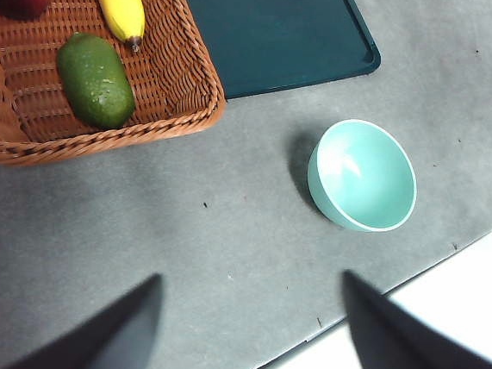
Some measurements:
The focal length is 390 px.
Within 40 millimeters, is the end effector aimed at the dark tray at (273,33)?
no
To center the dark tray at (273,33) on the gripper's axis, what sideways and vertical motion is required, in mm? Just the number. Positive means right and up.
(23, 81)
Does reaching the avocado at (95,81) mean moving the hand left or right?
left
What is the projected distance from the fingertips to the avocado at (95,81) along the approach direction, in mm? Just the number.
208
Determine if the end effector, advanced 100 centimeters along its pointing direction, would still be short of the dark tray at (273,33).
no
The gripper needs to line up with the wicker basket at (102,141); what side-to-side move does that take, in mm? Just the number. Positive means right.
-115
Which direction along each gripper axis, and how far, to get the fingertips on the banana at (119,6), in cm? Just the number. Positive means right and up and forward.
(-12.2, 10.0, 28.3)
